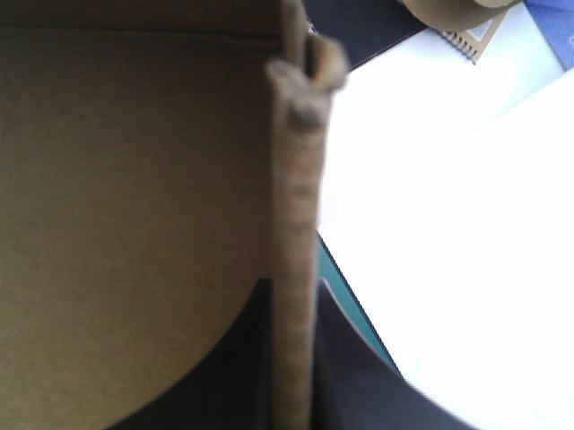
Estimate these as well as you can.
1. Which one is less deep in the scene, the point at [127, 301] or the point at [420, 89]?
The point at [127, 301].
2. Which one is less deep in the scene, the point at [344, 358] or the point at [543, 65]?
The point at [344, 358].
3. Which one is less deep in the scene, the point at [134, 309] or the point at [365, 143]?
The point at [134, 309].
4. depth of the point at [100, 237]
Around 0.152 m.
